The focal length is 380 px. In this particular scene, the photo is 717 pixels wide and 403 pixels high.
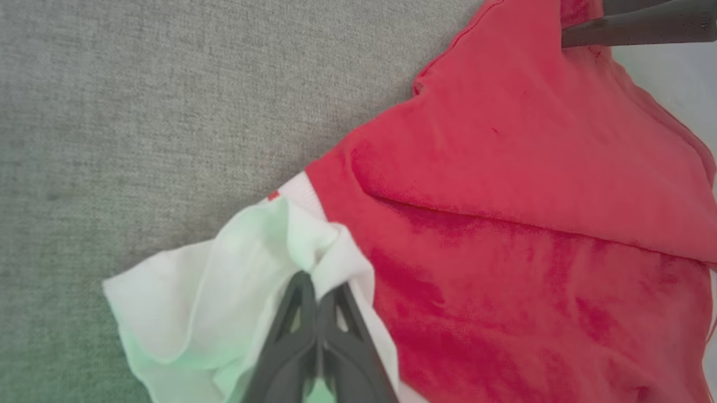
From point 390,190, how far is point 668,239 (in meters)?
0.217

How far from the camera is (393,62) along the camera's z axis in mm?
185

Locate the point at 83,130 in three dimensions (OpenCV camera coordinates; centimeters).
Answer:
(-8.5, -2.2, 11.1)

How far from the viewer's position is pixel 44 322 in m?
0.094

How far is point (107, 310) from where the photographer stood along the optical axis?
10.1 cm

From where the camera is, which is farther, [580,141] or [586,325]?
[580,141]

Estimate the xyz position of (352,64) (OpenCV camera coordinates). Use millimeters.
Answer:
(-3, -60, 172)

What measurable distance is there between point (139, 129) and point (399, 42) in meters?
0.128

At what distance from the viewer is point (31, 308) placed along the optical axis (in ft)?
0.305

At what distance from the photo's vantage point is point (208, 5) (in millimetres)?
147

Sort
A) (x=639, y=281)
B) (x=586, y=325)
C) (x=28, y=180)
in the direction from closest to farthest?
(x=28, y=180), (x=586, y=325), (x=639, y=281)

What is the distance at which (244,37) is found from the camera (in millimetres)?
150

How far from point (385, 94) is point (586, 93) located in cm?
17.9

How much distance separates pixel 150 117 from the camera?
0.122m

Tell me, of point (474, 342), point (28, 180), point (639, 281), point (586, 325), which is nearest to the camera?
point (28, 180)

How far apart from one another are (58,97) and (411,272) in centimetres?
13.4

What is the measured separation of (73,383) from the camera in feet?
0.307

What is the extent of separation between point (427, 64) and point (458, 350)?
133 mm

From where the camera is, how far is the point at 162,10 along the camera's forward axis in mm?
137

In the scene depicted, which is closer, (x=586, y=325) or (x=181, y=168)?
(x=181, y=168)

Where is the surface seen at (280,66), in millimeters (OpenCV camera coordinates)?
(-31, -54, 153)

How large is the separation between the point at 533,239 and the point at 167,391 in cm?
17.9

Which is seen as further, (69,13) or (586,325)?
(586,325)
